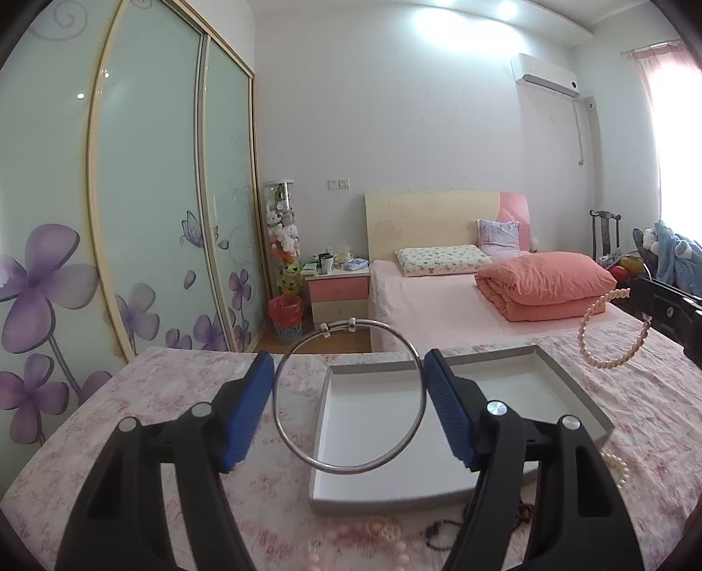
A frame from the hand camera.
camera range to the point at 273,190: 6.5 ft
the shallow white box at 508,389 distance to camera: 1.0 ft
